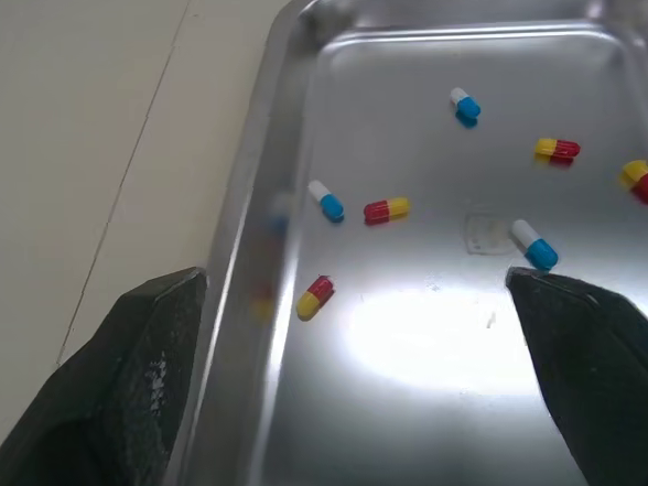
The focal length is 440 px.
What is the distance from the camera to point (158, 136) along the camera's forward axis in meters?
0.252

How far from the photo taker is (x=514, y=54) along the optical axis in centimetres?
23.7

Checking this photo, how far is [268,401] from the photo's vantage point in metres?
0.167

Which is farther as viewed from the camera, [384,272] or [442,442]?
[384,272]

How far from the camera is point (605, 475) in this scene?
0.068 metres

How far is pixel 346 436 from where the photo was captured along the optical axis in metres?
0.157

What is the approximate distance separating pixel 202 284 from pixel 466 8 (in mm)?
228

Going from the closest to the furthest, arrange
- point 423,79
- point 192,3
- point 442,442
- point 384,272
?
point 442,442 → point 384,272 → point 423,79 → point 192,3

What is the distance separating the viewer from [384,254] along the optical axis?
191mm

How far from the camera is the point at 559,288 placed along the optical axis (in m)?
0.082

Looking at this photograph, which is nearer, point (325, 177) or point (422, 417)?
point (422, 417)

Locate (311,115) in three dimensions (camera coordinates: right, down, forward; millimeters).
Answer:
(-7, -71, 240)

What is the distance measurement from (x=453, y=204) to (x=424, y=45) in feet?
0.363

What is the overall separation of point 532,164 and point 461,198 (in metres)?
0.039

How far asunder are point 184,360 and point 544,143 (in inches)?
7.48

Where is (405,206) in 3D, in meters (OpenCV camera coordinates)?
(0.037, -0.016, 0.198)

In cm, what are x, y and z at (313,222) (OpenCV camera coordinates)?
(-0.5, -1.0, 20.6)

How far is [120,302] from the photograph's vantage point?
0.072 m

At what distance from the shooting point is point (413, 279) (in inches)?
7.21

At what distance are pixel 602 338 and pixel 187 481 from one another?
11.9cm

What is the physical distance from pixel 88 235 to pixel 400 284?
166mm

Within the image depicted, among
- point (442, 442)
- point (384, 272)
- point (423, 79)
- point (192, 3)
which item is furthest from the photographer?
point (192, 3)
